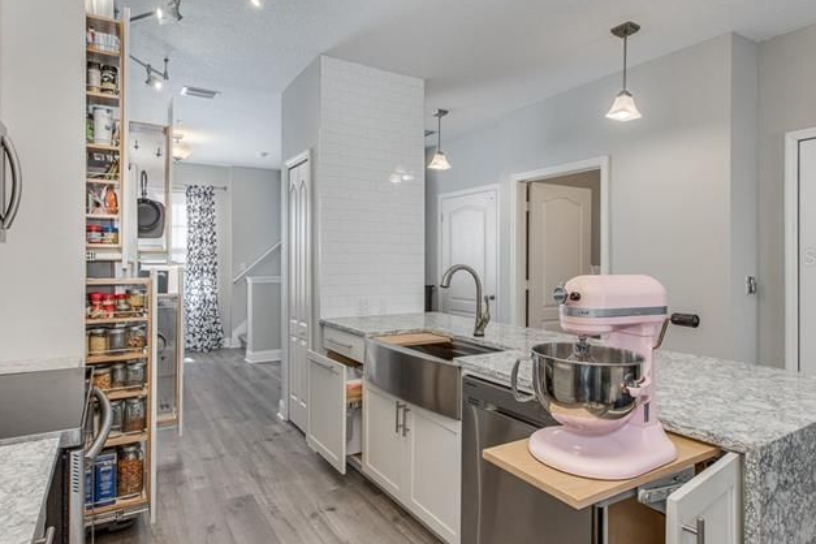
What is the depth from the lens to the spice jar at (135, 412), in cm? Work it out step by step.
Edges: (134, 398), (134, 431)
Actual span across the line of sight ≈ 15.3 cm
Span in pixels = 431 − 398 = 33 px
Focal length ≈ 490 px
Depth = focal length × actual span ÷ span in pixels = 490 × 15.3 ÷ 33 = 227.2 cm
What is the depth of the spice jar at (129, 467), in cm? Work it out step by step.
Edges: (130, 445), (130, 496)
Actual span across the line of sight ≈ 23.6 cm
Span in pixels = 496 − 445 = 51 px
Depth = focal length × actual span ÷ span in pixels = 490 × 23.6 ÷ 51 = 226.7 cm
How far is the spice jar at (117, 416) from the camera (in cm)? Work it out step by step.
Edges: (116, 400), (118, 431)
Actual span across the line of sight ≈ 14.0 cm
Span in pixels = √((118 − 116)² + (431 − 400)²) = 31 px
Depth = focal length × actual span ÷ span in pixels = 490 × 14.0 ÷ 31 = 221.3 cm
